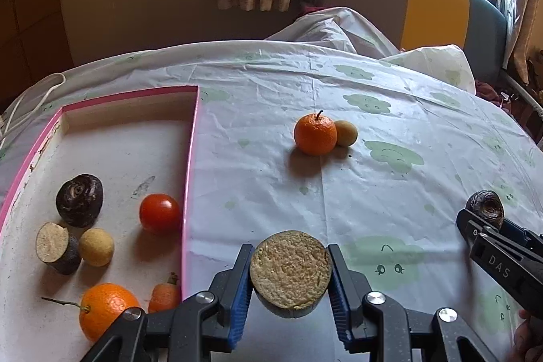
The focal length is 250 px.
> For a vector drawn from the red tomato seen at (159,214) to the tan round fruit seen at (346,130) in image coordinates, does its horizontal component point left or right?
right
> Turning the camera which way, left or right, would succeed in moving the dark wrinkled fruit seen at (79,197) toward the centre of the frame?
left
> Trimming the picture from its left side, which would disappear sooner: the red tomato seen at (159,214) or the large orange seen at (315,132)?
the red tomato
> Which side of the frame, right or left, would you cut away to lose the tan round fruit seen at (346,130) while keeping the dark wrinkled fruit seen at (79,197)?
right
